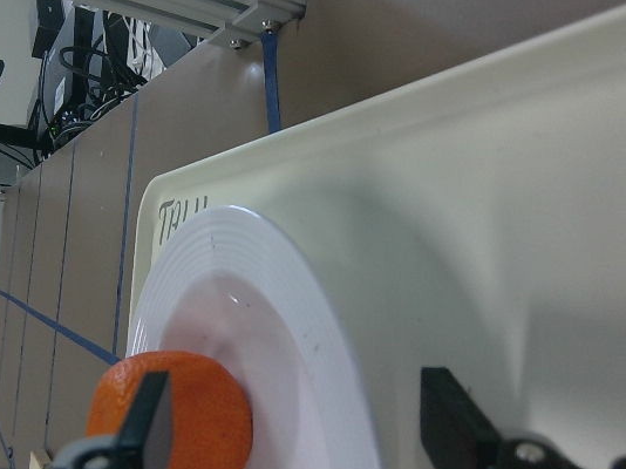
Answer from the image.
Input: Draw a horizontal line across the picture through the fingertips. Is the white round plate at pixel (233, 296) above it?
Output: Yes.
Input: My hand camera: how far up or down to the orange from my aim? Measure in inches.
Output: Approximately 2.1 in down.
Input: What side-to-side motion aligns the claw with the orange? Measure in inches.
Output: Around 1.2 in left.
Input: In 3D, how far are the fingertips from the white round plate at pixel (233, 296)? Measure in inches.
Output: About 3.8 in straight-line.
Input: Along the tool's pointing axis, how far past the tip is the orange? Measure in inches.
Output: Looks like 3.1 in.
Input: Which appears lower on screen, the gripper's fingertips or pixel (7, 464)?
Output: In the shot, pixel (7, 464) appears lower than the gripper's fingertips.
